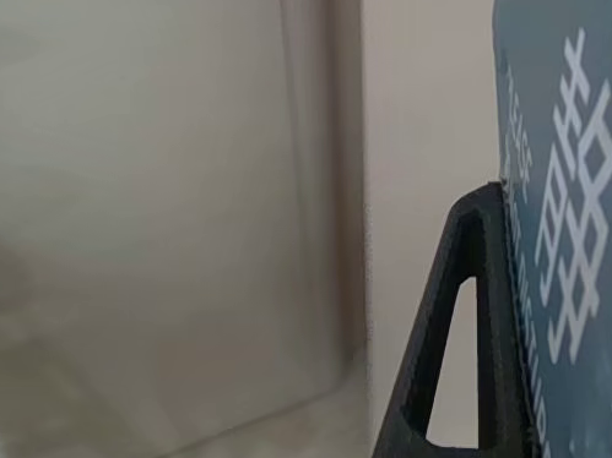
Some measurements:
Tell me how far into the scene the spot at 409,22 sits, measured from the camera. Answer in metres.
0.399 m
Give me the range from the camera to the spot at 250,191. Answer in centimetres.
84.6 cm
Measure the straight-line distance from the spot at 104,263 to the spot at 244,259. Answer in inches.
5.8 in
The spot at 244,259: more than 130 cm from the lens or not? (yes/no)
no
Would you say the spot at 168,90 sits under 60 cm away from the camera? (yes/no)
no
